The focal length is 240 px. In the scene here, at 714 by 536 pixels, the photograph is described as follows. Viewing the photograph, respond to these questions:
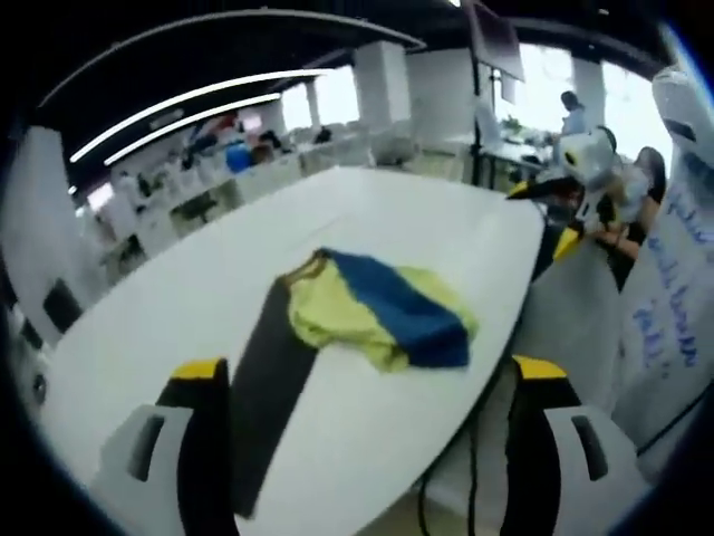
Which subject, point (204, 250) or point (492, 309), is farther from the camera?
point (204, 250)

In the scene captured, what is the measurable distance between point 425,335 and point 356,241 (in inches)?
14.06

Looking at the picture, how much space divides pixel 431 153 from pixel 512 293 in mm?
4814

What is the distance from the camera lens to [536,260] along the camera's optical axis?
0.473 meters

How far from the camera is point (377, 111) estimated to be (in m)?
3.811

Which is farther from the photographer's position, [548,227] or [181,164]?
[181,164]

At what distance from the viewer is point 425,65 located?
3.552m

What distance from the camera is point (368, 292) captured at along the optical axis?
1.436ft

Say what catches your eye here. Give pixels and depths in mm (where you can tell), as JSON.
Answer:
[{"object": "white table", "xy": [167, 302], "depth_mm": 488}, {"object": "dark grey rectangular template", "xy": [268, 385], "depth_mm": 303}, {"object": "cable", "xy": [473, 447]}]

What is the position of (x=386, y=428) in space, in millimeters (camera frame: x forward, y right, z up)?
(244, 25, -208)

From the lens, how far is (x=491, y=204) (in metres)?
0.732

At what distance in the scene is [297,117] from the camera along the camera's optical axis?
4.724m

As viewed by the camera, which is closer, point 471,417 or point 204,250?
point 471,417

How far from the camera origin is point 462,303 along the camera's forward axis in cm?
39.6

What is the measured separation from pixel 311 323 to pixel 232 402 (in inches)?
7.57

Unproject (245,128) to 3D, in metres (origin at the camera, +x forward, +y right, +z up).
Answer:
(4.217, -2.696, 2.968)

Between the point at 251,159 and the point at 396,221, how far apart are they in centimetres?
222.9

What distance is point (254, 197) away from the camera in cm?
223.8
